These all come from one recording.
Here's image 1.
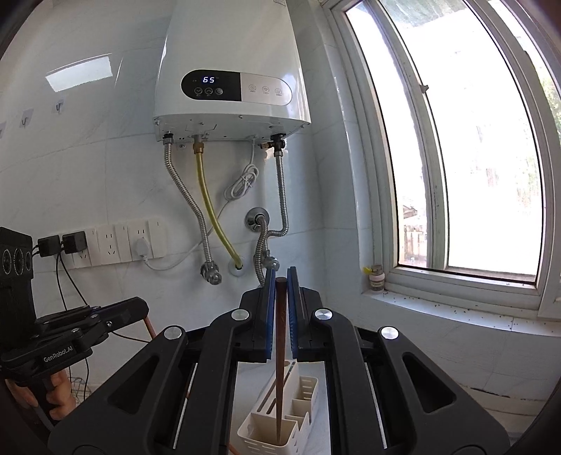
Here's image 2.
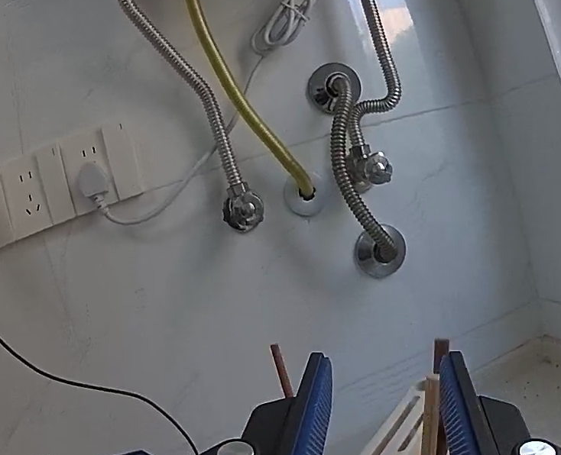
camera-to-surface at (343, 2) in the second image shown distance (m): 0.552
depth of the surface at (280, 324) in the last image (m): 0.552
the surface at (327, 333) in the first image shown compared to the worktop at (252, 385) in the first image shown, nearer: surface at (327, 333) in the first image shown
